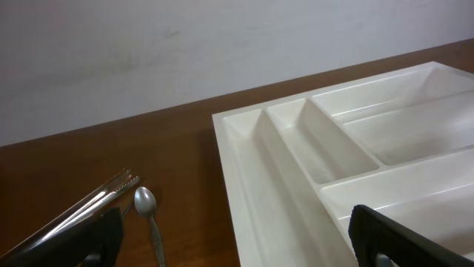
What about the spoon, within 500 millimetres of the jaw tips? Yes.
